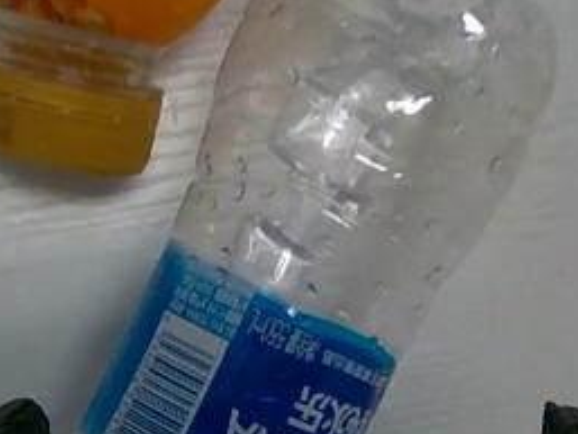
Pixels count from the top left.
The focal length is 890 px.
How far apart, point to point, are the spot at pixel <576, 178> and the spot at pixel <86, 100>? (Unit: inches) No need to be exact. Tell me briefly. ~5 inches
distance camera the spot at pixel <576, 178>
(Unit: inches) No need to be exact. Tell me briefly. Approximately 10 inches.
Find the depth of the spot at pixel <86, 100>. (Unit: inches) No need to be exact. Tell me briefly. Looks like 7 inches.
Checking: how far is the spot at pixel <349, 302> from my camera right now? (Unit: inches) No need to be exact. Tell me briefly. 7 inches, roughly.
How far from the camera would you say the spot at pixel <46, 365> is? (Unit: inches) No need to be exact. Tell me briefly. 8 inches or so.
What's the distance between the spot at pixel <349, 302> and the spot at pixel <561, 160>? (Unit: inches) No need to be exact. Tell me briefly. Somewhere around 4 inches.
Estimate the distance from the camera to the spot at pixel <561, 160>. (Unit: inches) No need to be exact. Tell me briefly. It's about 10 inches away.
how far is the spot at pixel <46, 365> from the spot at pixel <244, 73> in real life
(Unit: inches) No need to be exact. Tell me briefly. That's roughly 3 inches.
